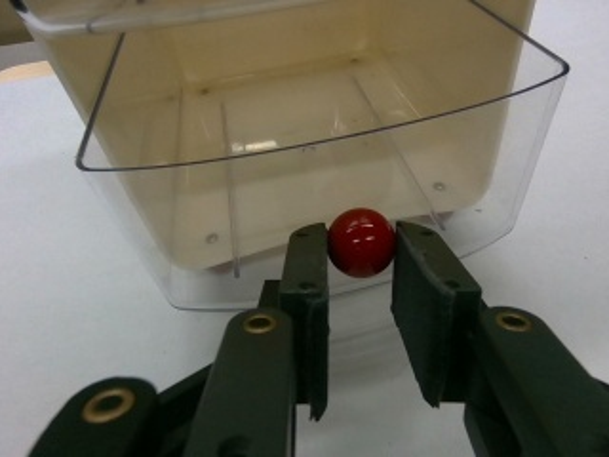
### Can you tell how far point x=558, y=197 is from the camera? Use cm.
18.1cm.

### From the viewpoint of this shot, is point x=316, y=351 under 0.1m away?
Yep.

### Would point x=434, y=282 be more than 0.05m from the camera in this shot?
Yep.

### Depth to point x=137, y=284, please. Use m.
0.177m.

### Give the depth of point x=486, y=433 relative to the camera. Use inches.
2.6in.

